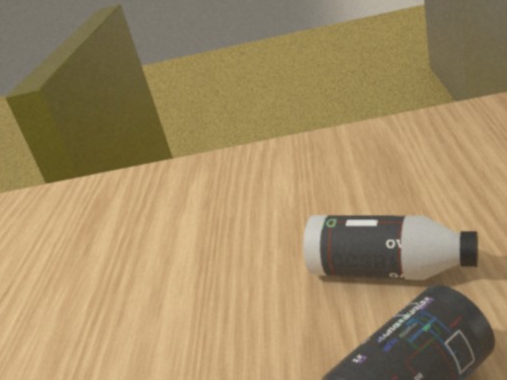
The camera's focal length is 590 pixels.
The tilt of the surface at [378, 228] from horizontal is 18°.
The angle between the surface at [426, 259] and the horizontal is 77°.
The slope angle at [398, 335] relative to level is 3°.
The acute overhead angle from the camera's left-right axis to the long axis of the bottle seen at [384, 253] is 21°.
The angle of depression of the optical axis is 29°.
